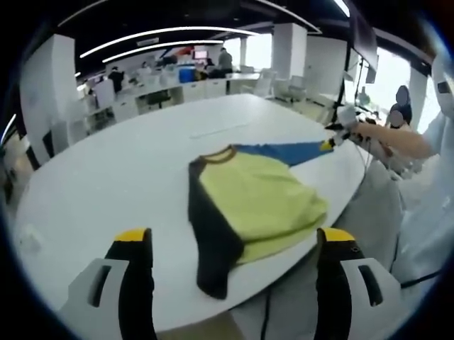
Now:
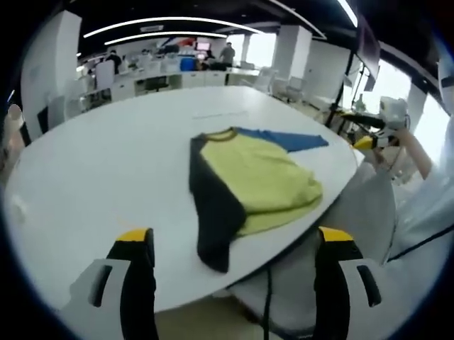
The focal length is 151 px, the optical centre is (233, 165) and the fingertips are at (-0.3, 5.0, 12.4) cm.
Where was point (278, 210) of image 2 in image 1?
[278, 235]
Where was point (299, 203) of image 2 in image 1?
[300, 226]
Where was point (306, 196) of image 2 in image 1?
[308, 217]
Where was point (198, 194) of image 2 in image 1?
[197, 224]
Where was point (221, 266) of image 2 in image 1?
[219, 294]
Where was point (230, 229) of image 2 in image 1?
[228, 260]
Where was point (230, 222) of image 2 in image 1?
[228, 253]
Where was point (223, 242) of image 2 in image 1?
[221, 272]
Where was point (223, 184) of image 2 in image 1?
[221, 213]
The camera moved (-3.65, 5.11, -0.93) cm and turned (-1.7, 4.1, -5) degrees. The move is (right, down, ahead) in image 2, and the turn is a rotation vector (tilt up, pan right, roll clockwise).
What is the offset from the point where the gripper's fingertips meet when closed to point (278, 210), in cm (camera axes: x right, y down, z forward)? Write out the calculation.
In image 1: (278, 235)
Lens distortion: too large to triangulate
Depth ≈ 30.5 cm
Right of the camera ≈ 9.7 cm
Down from the camera ≈ 9.5 cm
Offset = (right, down, depth) - fingertips = (9.7, 9.5, 30.5) - (-0.3, 5.0, 12.4) = (10.0, 4.5, 18.1) cm
Is that point where the fingertips would close? no
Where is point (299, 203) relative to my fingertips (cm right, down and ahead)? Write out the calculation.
In image 1: (300, 226)
Lens distortion: too large to triangulate
Depth ≈ 31.8 cm
Right of the camera ≈ 15.2 cm
Down from the camera ≈ 8.7 cm
Offset = (right, down, depth) - fingertips = (15.2, 8.7, 31.8) - (-0.3, 5.0, 12.4) = (15.5, 3.7, 19.4) cm
Is that point where the fingertips would close? no
